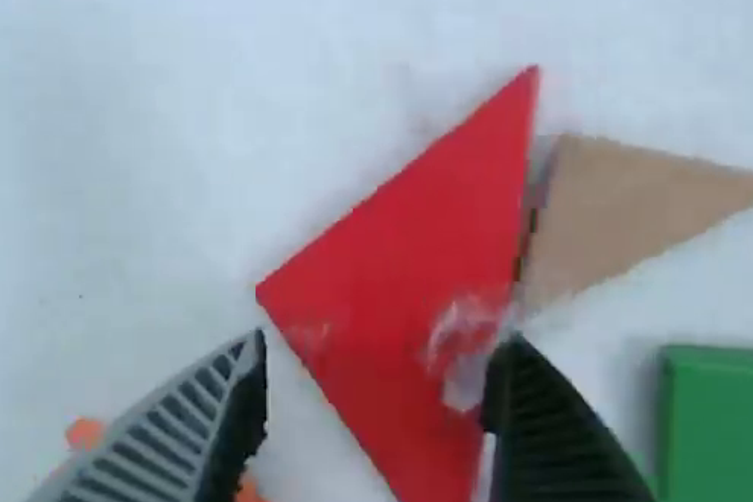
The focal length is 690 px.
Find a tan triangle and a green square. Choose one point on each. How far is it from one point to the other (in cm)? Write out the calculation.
Tan triangle: pixel (625, 209), depth ≈ 11.5 cm
Green square: pixel (727, 432), depth ≈ 11.7 cm
Gap across the image ≈ 4.2 cm
Depth gap = 11.7 − 11.5 = 0.2 cm
Straight-line distance = √(gap across the image² + depth gap²) = √(4.2² + 0.2²) = 4.2 cm
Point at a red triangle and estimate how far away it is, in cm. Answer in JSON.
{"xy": [403, 292], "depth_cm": 13.2}
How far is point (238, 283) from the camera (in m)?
0.148
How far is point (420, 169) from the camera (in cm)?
12.8
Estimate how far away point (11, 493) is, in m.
0.179
